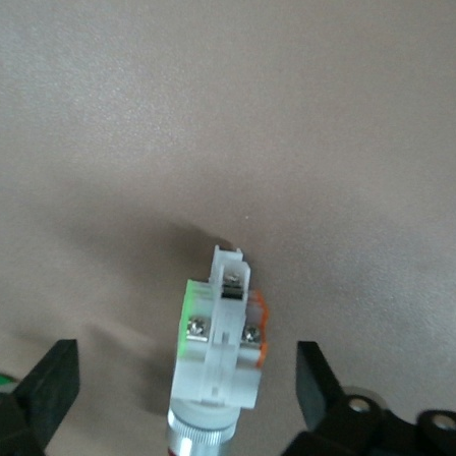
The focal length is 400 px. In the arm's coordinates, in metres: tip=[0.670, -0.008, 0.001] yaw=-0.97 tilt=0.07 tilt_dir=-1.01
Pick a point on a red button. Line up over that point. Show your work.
Red button: pixel (219, 338)
Where the gripper would land: (187, 365)
Offset right in the picture ≈ 0.012 m
Offset up in the picture ≈ 0.022 m
Picture right, in the arm's axes = (cos(yaw), sin(yaw)) = (cos(-0.97), sin(-0.97)) = (0.565, -0.825)
Picture up, in the arm's axes = (-sin(yaw), cos(yaw)) = (0.825, 0.565)
Move = offset right · picture right + offset up · picture up = 0.012 · (0.565, -0.825) + 0.022 · (0.825, 0.565) = (0.025, 0.003) m
Target = tip + move = (0.670, -0.008) + (0.025, 0.003) = (0.695, -0.005) m
Distance to move = √(0.025² + 0.003²) = 0.025 m
Lined up already (within 0.02 m)? 0.025 ≥ 0.02, so no
